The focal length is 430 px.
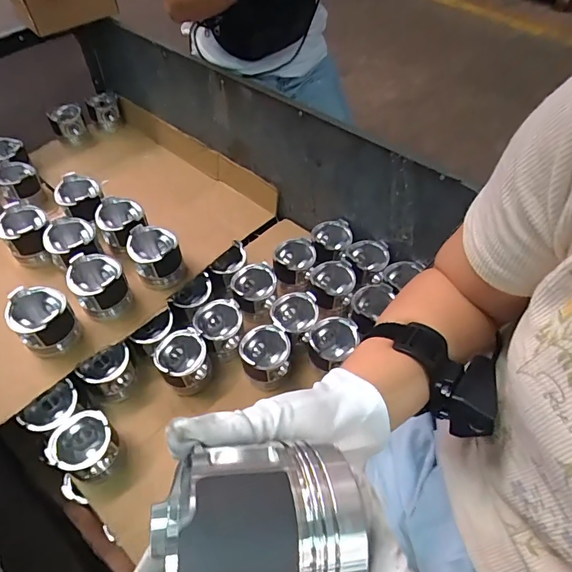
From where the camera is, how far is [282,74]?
103.0 centimetres

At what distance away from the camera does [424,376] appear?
320 millimetres

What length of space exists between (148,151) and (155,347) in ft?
2.185

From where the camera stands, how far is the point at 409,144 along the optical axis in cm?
205.3

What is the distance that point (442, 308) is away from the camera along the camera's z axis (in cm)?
35.1

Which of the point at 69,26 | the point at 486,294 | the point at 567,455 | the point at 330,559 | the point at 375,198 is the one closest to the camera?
the point at 330,559

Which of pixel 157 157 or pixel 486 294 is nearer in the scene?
pixel 486 294

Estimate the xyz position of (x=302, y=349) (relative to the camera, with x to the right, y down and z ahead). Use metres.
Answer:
(0.030, 0.114, 0.783)

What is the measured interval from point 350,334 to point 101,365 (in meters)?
0.428

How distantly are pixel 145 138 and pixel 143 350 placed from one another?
71.3 centimetres

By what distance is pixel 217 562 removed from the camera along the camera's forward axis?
0.593 ft

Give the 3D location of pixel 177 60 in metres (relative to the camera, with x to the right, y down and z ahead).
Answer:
(-0.242, -0.501, 0.967)

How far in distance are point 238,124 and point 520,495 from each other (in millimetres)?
851

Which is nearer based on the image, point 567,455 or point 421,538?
point 567,455

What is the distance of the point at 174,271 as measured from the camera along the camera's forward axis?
76.8 cm

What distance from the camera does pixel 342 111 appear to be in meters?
1.194

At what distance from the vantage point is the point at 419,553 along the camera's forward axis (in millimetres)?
395

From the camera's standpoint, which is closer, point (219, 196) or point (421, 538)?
point (421, 538)

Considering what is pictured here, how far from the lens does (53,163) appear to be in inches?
46.69

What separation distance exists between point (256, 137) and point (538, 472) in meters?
0.816

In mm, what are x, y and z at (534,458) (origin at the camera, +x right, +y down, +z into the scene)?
(169, 117, 296)

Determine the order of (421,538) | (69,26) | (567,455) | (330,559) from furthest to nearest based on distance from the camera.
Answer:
(69,26)
(421,538)
(567,455)
(330,559)

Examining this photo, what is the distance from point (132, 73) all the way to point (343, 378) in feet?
4.136
